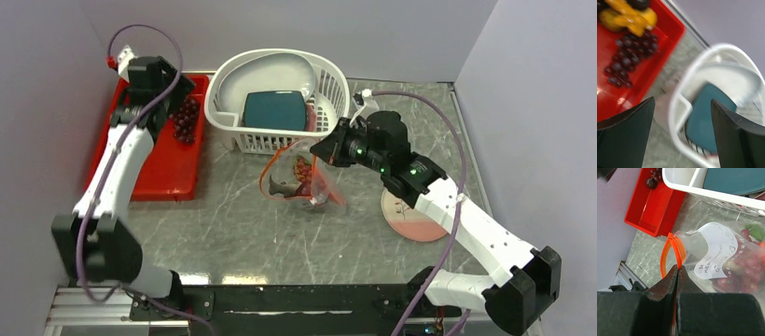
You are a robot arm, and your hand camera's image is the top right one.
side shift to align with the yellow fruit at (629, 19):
Left by 11.8 centimeters.
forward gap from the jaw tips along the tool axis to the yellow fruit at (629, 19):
19.9 centimeters.
